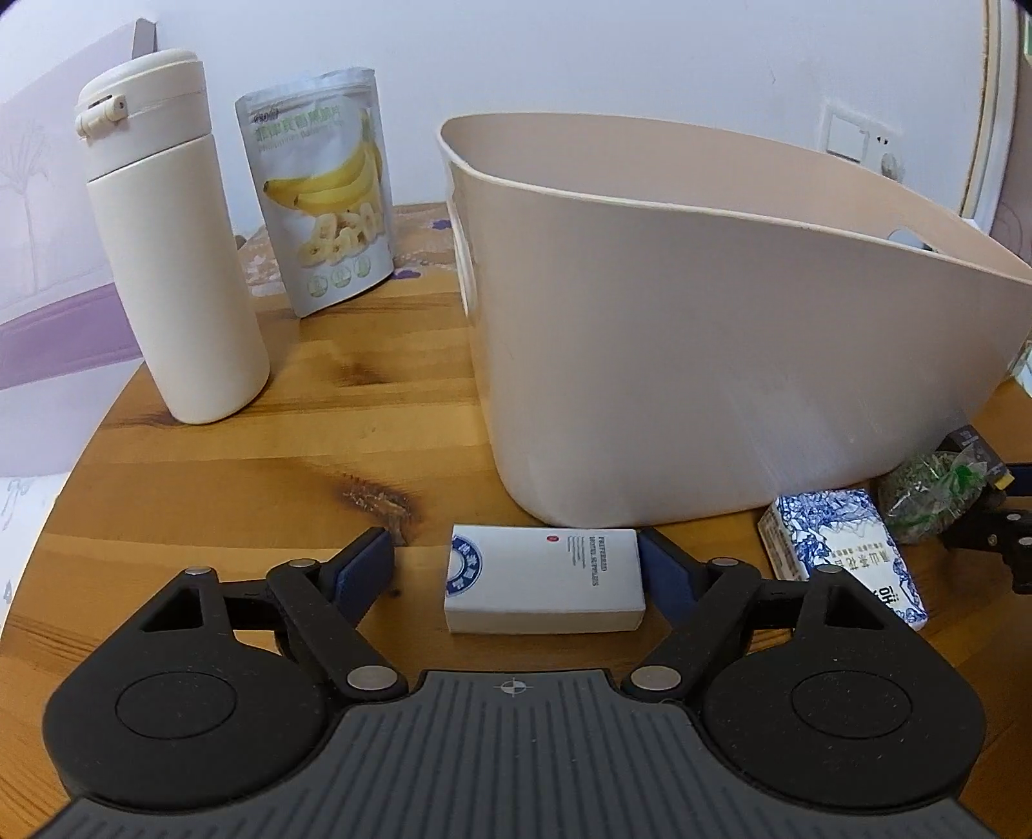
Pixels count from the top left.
the white box actual length (centimetres): 5.6
the white box camera depth (centimetres): 12.8
